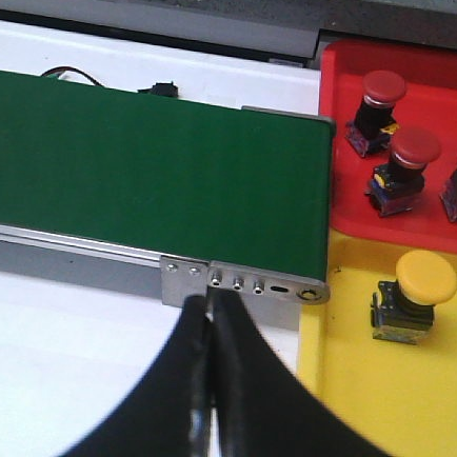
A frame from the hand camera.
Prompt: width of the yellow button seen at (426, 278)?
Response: about 0.035 metres

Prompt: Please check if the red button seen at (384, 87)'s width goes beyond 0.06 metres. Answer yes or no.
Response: no

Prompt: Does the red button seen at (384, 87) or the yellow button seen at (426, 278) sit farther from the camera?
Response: the red button

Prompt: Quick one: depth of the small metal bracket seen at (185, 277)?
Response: about 0.358 metres

